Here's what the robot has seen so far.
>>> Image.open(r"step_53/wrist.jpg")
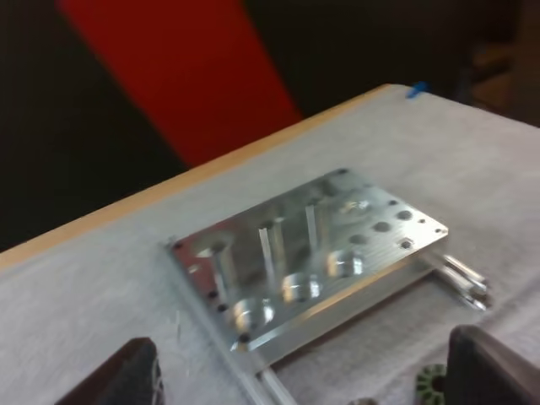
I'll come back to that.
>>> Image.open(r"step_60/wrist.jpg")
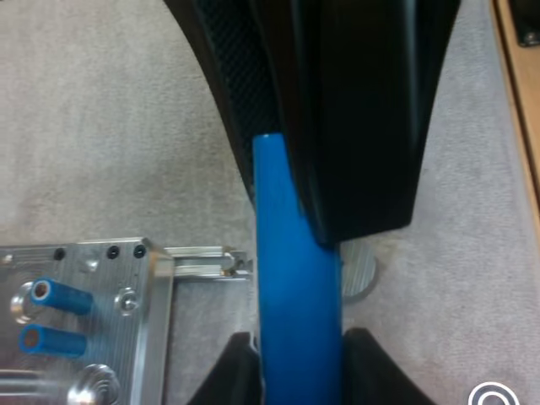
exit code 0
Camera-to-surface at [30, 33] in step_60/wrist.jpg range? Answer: 0.551 metres.
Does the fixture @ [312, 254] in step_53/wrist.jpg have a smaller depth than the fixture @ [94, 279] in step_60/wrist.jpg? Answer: Nope.
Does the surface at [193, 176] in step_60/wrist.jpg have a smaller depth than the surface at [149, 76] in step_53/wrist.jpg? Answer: Yep.
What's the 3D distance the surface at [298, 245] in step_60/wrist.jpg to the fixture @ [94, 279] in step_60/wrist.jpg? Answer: 0.315 metres.
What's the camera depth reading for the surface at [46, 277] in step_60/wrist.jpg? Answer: 0.384 metres.
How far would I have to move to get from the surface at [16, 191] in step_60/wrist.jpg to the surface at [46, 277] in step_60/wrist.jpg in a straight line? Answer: 0.144 metres.
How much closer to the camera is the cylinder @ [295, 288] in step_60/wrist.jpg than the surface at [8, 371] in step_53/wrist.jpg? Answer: 0.428 metres.
